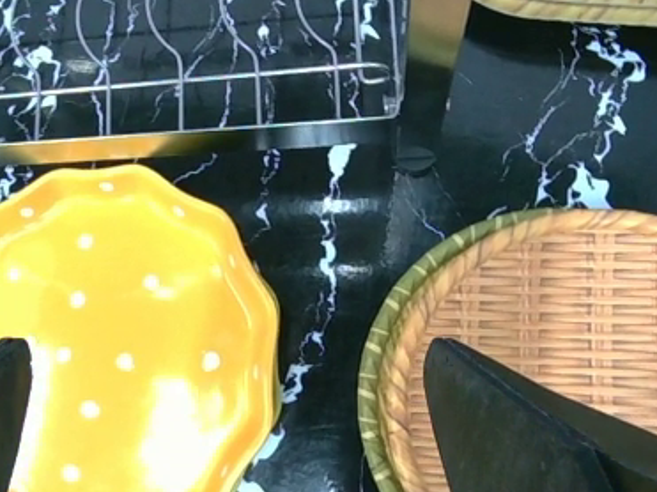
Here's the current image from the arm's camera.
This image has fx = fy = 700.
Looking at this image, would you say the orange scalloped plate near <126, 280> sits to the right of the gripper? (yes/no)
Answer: No.
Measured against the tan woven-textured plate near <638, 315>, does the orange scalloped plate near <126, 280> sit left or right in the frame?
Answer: Left.
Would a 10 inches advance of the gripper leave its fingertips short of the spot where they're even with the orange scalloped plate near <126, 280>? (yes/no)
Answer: No.
